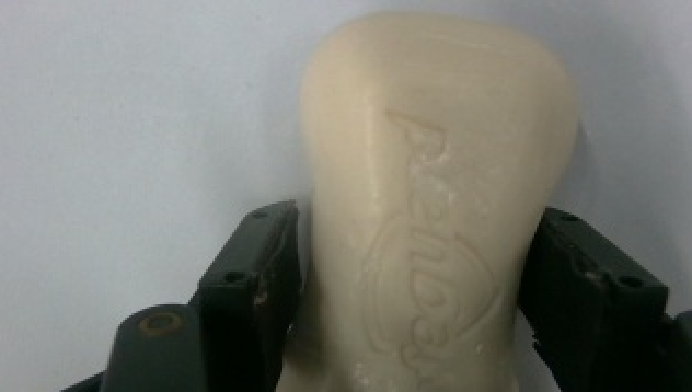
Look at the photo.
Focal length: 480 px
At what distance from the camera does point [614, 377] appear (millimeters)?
approximately 66 millimeters
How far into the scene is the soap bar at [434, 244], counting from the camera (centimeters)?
approximately 7 centimeters
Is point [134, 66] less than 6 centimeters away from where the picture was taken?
no
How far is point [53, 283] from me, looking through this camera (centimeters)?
approximately 11 centimeters
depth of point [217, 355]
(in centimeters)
approximately 7 centimeters
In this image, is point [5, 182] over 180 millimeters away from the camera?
no
